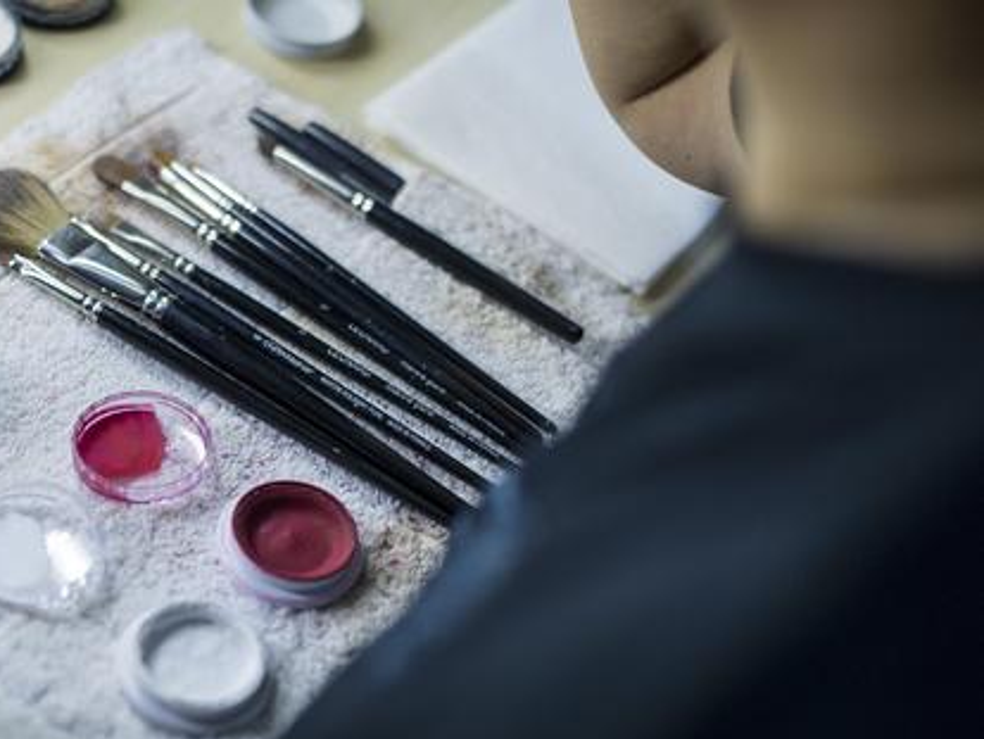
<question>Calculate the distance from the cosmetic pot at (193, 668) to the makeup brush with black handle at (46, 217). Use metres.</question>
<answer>That's roughly 0.168 m.</answer>
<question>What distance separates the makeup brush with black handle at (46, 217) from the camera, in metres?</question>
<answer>It's about 0.931 m away.</answer>
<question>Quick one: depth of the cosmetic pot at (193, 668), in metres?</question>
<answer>Roughly 0.843 m from the viewpoint.</answer>
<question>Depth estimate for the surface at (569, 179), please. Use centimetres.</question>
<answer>I'd say 99.8 cm.</answer>
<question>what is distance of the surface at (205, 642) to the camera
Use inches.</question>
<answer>Roughly 33.5 in.</answer>
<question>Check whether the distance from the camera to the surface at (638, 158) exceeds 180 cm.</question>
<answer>no</answer>
